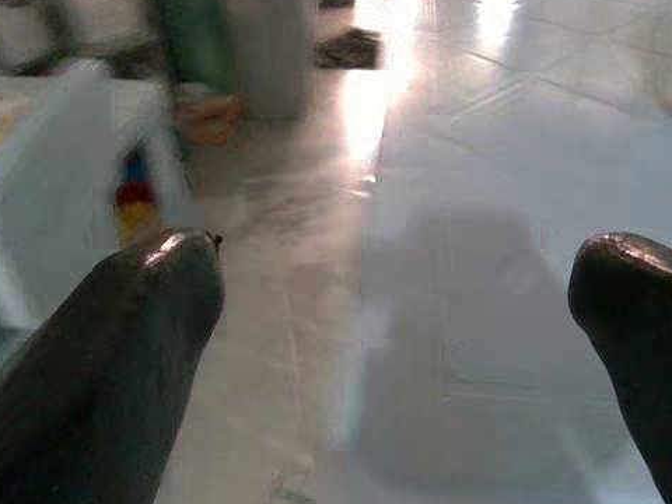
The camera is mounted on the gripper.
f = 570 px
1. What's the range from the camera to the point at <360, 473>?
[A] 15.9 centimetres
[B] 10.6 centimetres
A
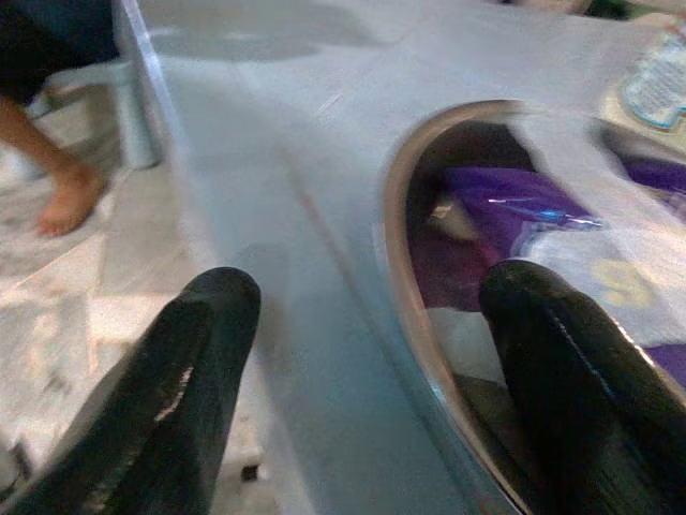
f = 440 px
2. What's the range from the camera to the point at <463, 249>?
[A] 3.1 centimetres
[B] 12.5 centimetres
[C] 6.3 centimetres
B
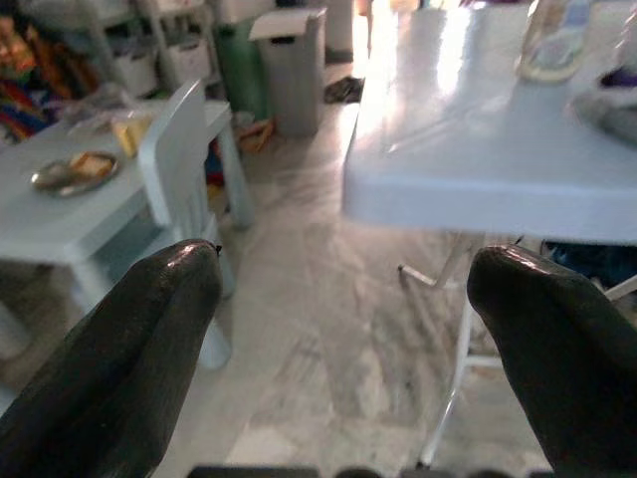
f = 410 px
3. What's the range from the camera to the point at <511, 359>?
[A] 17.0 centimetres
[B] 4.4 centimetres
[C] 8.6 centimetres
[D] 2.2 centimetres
C
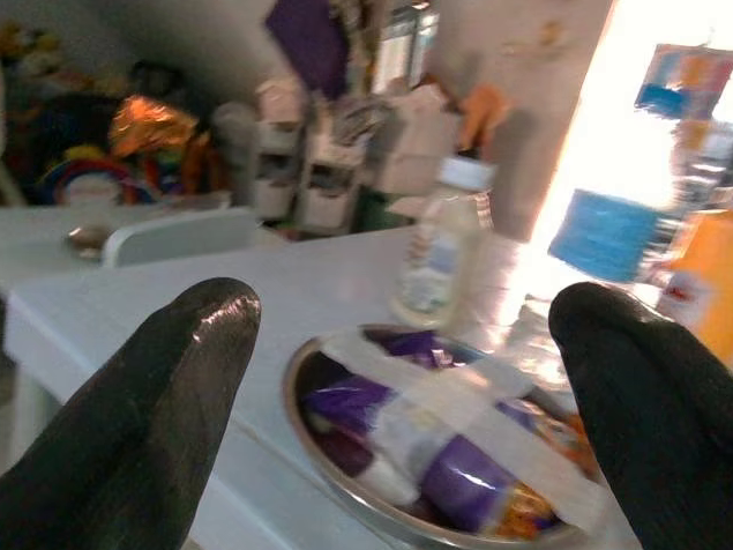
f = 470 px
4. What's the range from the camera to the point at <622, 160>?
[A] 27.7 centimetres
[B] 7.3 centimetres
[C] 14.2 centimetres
A
